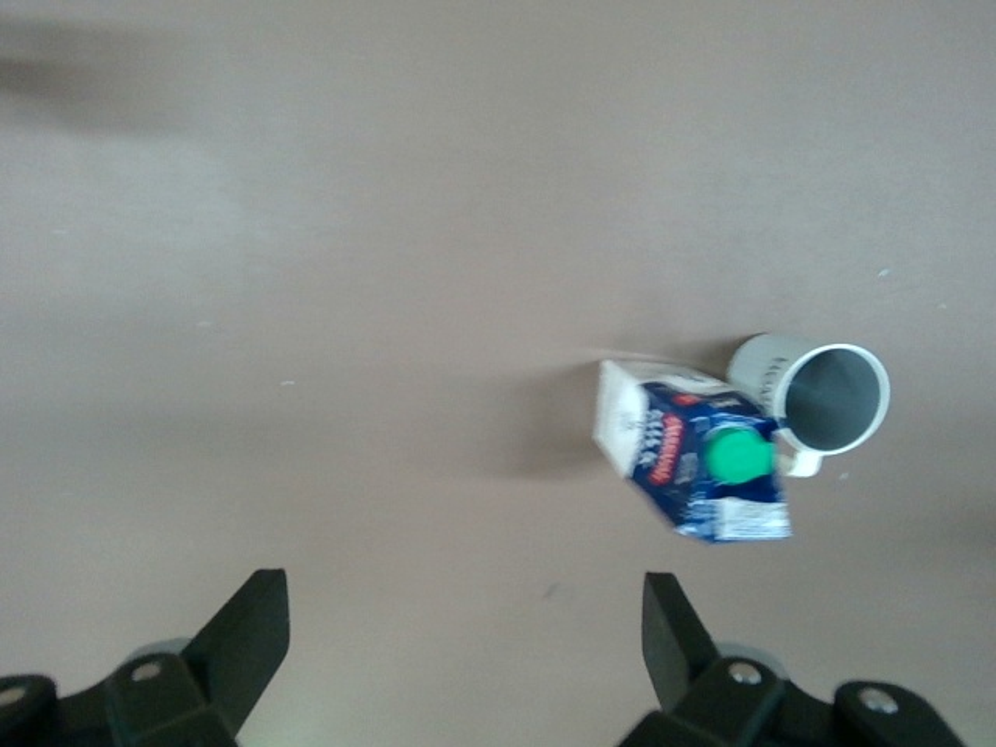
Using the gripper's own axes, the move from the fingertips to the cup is 27.6 cm right, 2.2 cm up and 33.5 cm forward.
